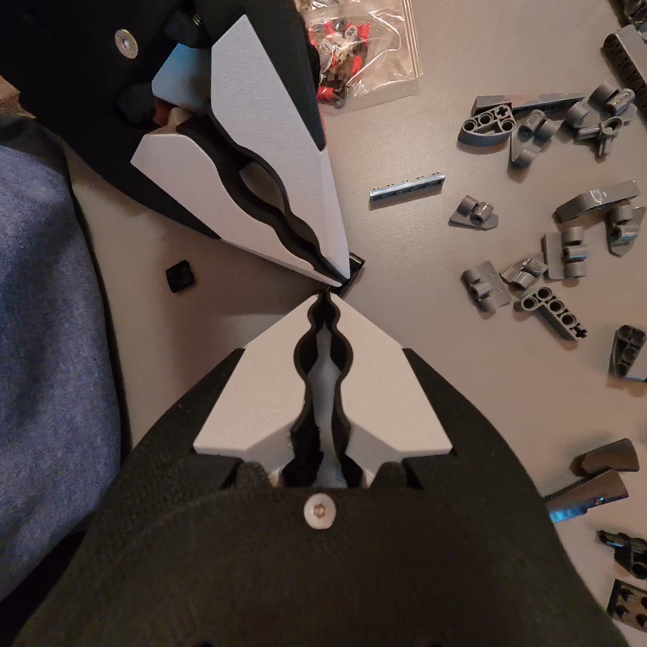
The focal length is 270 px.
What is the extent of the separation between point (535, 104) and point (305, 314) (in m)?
0.16

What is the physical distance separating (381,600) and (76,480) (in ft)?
0.63

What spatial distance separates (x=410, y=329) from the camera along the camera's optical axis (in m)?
0.15

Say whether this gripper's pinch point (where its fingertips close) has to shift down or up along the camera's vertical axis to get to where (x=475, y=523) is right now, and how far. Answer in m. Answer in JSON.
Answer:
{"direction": "down", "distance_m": 0.050}

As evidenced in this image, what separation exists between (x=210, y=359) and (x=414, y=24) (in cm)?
23.1

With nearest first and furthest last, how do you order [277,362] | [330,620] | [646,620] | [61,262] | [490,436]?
[330,620] < [490,436] < [277,362] < [646,620] < [61,262]

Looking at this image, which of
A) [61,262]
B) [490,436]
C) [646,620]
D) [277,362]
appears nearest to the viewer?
[490,436]

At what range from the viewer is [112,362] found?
0.19m

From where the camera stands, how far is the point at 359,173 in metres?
0.16

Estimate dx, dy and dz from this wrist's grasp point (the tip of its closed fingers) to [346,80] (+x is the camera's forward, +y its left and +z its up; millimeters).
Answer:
(8, -13, 128)

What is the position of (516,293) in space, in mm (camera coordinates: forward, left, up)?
(141, -100, 16)

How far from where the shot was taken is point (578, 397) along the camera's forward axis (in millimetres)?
133

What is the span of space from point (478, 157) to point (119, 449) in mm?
274

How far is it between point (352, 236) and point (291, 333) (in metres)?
0.09

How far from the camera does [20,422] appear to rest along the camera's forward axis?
13.9 centimetres

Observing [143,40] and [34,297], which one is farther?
[34,297]

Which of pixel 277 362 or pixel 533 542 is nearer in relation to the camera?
pixel 533 542

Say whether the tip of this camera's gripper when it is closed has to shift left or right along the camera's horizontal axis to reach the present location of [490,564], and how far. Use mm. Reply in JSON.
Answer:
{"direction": "right", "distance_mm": 26}

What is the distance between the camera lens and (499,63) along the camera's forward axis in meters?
0.15

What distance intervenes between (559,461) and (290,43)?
0.667ft

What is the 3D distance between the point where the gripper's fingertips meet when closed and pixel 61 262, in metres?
0.17

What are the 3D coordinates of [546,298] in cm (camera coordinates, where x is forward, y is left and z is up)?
(13.2, -10.9, 1.2)

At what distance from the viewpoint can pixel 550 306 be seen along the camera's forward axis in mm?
137

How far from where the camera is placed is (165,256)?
185 millimetres

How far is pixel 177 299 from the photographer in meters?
0.18

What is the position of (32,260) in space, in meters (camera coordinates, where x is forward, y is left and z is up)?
(0.154, 0.165, 0.036)
